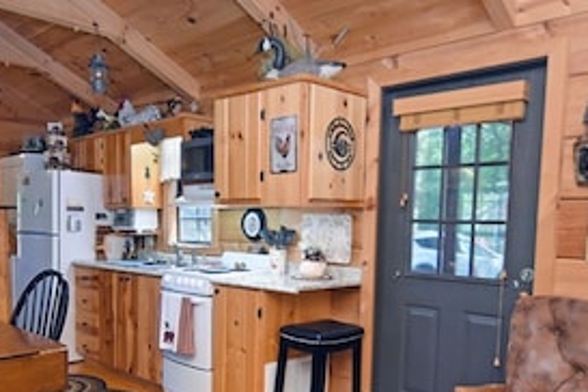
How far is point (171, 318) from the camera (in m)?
3.926
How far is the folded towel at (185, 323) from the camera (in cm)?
383.1
